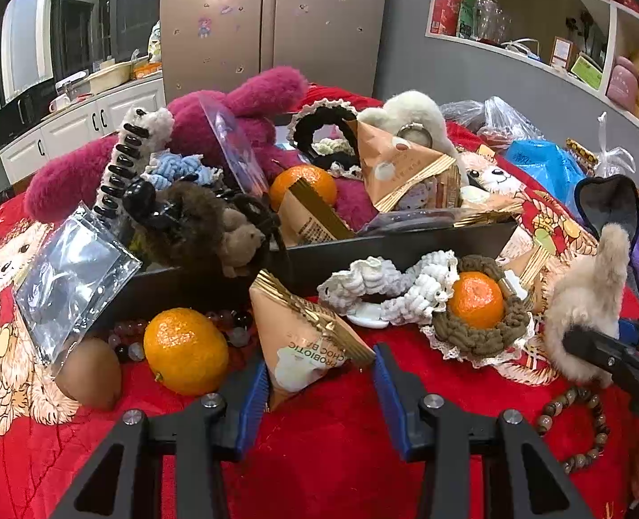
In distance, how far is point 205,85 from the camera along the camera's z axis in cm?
85.3

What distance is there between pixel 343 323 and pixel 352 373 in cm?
3.1

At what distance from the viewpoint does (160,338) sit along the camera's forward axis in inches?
3.60

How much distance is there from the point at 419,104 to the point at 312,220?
11.6 centimetres

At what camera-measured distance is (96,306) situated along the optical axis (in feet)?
0.290

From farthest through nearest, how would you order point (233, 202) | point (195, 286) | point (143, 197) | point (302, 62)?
1. point (302, 62)
2. point (195, 286)
3. point (233, 202)
4. point (143, 197)

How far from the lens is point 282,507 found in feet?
0.245

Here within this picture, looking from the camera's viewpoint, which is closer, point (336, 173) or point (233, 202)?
point (233, 202)

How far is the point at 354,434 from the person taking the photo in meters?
0.100

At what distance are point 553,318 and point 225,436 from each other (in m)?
0.178

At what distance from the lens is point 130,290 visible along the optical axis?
0.106 meters

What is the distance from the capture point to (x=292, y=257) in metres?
0.122

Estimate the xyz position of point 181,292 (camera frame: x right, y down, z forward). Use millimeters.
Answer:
(-65, 15, 117)

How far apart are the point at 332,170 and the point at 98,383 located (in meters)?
0.179

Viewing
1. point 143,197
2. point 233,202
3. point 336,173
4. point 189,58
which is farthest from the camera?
point 189,58

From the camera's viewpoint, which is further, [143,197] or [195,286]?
[195,286]

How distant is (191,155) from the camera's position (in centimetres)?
14.2

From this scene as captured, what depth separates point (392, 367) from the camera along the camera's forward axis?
0.319ft

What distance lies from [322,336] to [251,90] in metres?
0.149

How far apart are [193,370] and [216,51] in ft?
3.698

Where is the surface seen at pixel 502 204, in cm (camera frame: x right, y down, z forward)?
(12.2, -3.8, 15.2)

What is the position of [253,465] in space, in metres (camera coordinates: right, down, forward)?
(-0.028, 0.084, 0.087)

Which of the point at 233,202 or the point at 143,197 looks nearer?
the point at 143,197
